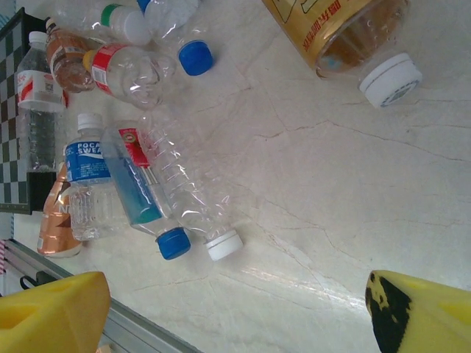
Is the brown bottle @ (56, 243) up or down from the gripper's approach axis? down
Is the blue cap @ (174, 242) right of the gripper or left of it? left
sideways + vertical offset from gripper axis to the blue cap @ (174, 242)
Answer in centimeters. left: 5.9, then down: 11.0
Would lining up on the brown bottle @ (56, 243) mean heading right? no
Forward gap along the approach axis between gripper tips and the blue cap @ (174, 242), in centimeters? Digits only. 15.9
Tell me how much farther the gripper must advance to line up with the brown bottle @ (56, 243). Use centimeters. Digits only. 25.3
